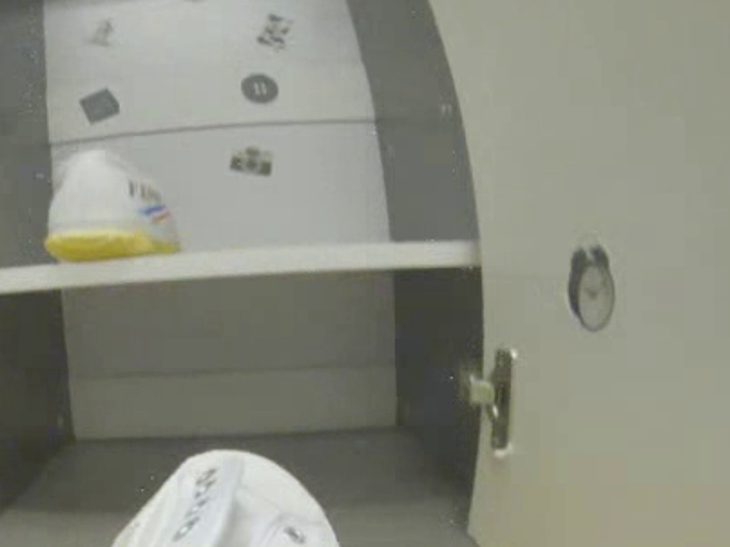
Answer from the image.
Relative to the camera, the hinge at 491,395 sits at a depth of 31.0 cm.
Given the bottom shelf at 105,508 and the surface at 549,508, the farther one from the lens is the bottom shelf at 105,508.
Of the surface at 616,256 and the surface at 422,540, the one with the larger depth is the surface at 422,540.
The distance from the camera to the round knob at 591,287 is 24.3 cm.
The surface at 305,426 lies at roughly 54.3 cm from the camera.
